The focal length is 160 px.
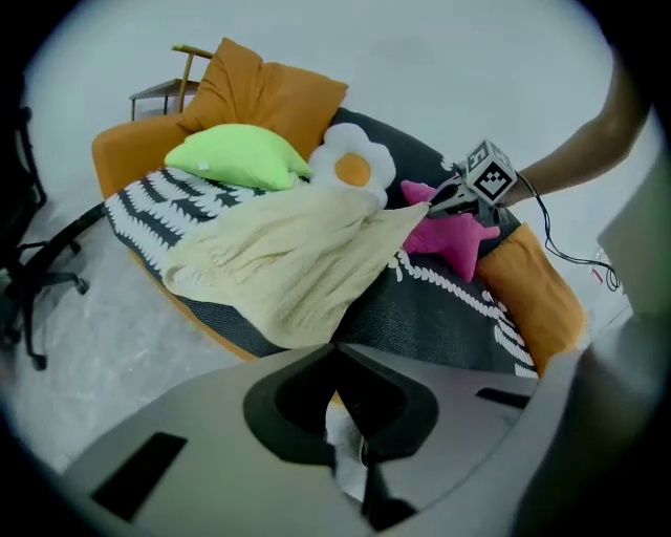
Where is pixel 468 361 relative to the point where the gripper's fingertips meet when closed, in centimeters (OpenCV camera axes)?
(25.2, 13.4, 11.4)

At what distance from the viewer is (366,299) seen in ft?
0.774

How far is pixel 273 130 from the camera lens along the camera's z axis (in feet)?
1.289

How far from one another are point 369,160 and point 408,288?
0.427 meters

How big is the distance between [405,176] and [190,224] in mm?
609

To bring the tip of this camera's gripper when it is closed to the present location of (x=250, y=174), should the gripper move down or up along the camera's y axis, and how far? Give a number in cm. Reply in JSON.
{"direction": "up", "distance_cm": 25.1}

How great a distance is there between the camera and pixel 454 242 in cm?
39.4

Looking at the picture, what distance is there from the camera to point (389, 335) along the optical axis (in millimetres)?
215

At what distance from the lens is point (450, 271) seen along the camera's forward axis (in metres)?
0.416

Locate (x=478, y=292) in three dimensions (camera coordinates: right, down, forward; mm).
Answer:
(461, 87, 397)

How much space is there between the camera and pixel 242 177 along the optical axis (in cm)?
30.1

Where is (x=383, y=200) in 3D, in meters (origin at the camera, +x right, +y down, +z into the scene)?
(0.162, -0.212, 0.487)

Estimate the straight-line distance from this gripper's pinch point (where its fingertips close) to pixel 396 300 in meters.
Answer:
0.184

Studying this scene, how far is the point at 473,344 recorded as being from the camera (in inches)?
9.89

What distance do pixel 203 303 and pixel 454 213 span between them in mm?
456

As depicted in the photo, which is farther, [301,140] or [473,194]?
[301,140]

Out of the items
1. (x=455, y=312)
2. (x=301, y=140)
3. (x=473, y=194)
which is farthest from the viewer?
(x=301, y=140)

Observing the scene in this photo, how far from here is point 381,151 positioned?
444 mm

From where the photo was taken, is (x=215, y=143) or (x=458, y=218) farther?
(x=458, y=218)

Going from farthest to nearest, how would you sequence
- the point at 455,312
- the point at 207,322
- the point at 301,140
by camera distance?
the point at 301,140, the point at 455,312, the point at 207,322

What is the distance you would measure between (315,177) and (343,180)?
0.096m

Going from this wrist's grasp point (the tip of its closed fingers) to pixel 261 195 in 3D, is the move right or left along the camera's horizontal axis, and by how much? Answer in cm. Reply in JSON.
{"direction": "left", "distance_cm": 15.7}

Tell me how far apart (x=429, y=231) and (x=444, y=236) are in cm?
4.6

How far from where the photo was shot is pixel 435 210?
287mm

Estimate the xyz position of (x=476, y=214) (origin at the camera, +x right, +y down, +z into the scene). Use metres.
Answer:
(0.291, -0.103, 0.251)

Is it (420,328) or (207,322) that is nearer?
(207,322)

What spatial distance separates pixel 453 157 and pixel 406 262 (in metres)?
0.531
